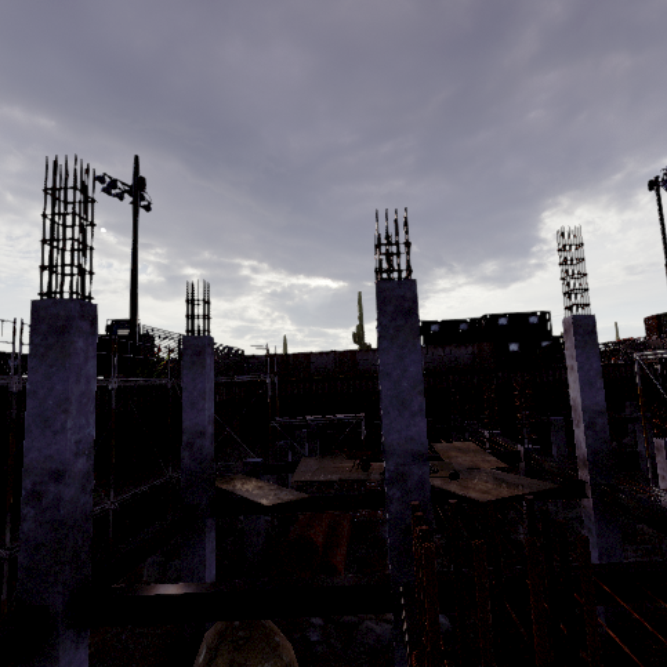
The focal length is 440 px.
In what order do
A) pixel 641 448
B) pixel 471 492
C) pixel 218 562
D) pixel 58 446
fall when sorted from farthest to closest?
pixel 641 448
pixel 218 562
pixel 471 492
pixel 58 446

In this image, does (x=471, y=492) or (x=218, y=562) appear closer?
(x=471, y=492)

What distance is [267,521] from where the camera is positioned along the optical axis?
911 inches

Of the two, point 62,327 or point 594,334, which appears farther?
point 594,334

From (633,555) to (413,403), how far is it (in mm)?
14758

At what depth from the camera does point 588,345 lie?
35.0 feet

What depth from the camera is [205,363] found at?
458 inches

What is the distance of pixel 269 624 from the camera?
8.47m

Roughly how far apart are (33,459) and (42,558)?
52.1 inches

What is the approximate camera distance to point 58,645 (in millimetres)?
6242

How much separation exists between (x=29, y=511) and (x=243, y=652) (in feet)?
13.3

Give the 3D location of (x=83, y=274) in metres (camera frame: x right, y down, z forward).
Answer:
(-3.82, -0.93, 7.19)

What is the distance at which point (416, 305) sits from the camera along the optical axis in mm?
6242

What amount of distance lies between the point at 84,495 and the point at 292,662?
15.0 ft

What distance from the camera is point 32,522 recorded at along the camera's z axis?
6462 mm

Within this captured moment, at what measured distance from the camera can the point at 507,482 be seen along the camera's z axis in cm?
1092

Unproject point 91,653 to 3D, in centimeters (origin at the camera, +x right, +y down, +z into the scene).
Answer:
(-573, 768, 1132)

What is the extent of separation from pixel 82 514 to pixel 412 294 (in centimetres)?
572

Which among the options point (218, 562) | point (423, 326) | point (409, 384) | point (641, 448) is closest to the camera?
point (409, 384)

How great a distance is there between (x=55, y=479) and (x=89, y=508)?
755 mm

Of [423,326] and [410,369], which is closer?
[410,369]

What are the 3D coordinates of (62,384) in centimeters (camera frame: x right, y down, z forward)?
(-379, 71, 664)

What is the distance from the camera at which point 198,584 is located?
256 inches
